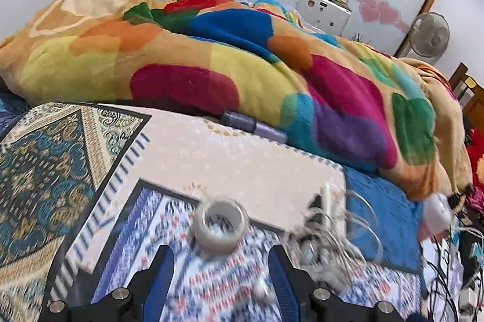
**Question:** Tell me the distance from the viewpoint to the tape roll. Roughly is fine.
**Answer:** Looks like 6 inches.

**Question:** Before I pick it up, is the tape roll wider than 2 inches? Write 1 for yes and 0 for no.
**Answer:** 0

